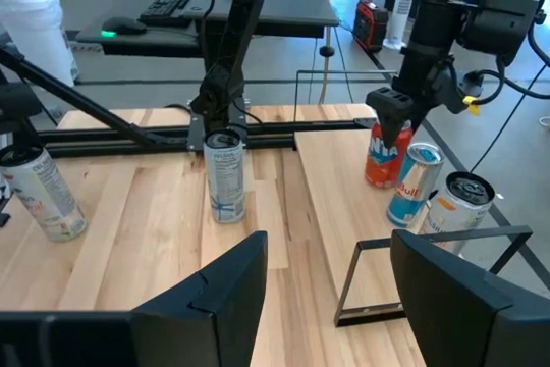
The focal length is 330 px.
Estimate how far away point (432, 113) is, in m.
2.61
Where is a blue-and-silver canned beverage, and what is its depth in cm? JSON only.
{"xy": [221, 147], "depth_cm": 47.3}
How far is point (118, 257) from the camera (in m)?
0.51
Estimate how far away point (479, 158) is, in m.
2.21
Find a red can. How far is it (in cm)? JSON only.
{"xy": [384, 161], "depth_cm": 54.6}
